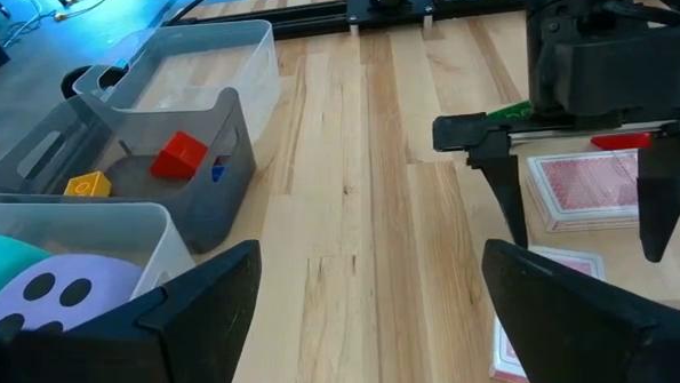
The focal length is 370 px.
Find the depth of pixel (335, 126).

41 centimeters.

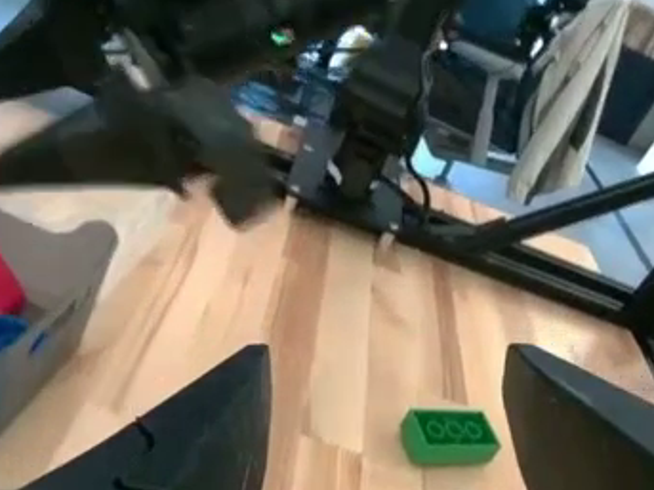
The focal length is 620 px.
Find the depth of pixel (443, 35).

57 centimeters.

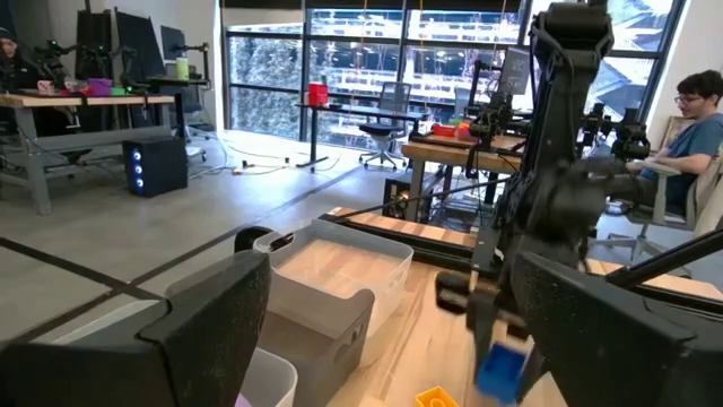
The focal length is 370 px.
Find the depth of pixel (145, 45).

366 centimeters.

